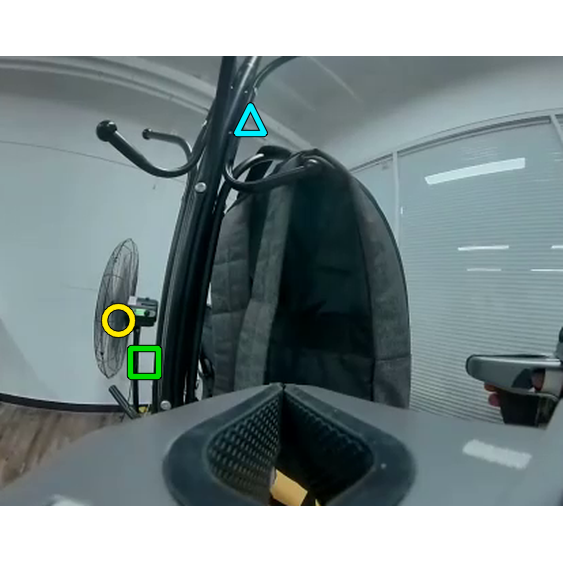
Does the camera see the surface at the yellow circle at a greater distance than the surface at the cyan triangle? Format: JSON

{"answer": false}

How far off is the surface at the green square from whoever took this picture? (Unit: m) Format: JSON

{"answer_m": 1.342}

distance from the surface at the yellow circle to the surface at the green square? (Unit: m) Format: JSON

{"answer_m": 0.656}

